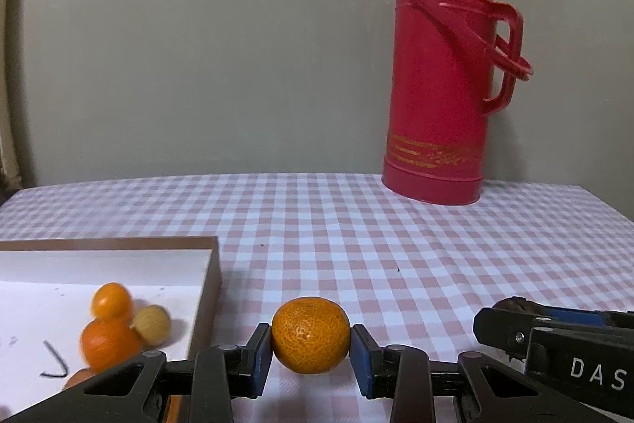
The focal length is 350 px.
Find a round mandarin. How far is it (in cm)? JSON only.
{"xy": [310, 335], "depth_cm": 13.9}
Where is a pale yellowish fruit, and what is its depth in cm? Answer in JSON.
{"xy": [152, 323], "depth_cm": 19.9}
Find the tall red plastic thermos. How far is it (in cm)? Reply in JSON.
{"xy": [441, 82], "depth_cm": 36.4}
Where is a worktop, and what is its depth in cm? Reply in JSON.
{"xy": [404, 244], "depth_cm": 33.9}
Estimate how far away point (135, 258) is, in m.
0.246
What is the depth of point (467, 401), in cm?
7.6
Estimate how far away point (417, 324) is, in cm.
23.6
